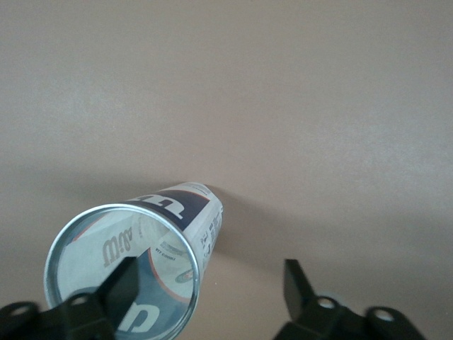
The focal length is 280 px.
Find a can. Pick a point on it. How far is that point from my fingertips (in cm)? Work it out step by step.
Where the fingertips would meet: at (211, 276), depth ≈ 16.4 cm
Can: at (168, 227), depth ≈ 14.0 cm
Forward = object depth - fingertip depth = 14.0 - 16.4 = -2.4 cm
Right of the fingertips ≈ -2.0 cm
Down from the fingertips ≈ -3.5 cm
Distance = √(forward² + right² + down²) = √((-2.4)² + (-2.0)² + (-3.5)²) = 4.7 cm
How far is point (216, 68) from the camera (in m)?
0.330
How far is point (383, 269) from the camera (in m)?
0.327
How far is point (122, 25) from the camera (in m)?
0.335
